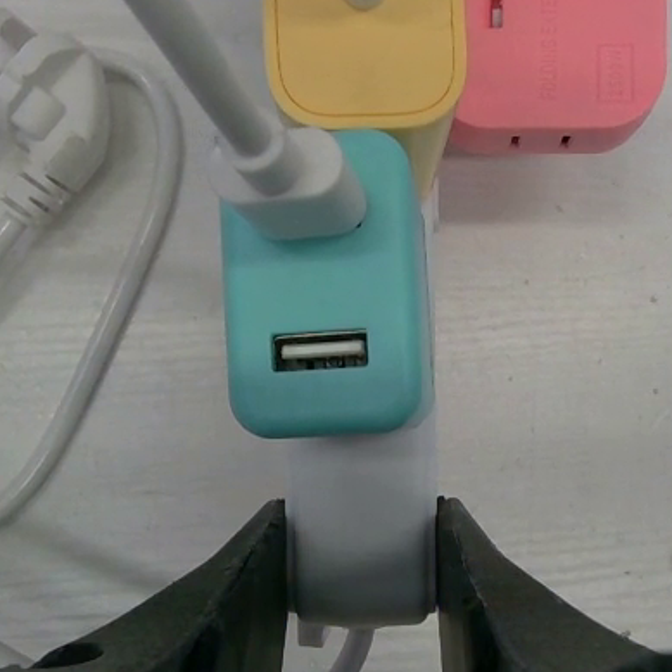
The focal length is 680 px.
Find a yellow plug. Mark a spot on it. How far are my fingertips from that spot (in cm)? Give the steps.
Where the fingertips would meet: at (367, 509), depth ≈ 14.8 cm
Yellow plug: at (380, 68), depth ≈ 11.2 cm
Ahead = object depth - fingertip depth = 11.2 - 14.8 = -3.6 cm
Right of the fingertips ≈ 0.4 cm
Down from the fingertips ≈ -8.0 cm
Straight-line distance = √(ahead² + right² + down²) = √((-3.6)² + 0.4² + (-8.0)²) = 8.8 cm
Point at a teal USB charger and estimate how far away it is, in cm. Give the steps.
Pixel: (327, 315)
Opposite edges: (225, 290), (425, 279)
Apparent span = √((425 - 225)² + (290 - 279)²) = 200 px
Physical span ≈ 3.0 cm
Distance from the camera = focal length × physical span / apparent span = 680 × 3.0 / 200 = 10.2 cm
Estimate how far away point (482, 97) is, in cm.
15.9
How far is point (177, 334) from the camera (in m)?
0.202
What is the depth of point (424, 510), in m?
0.128
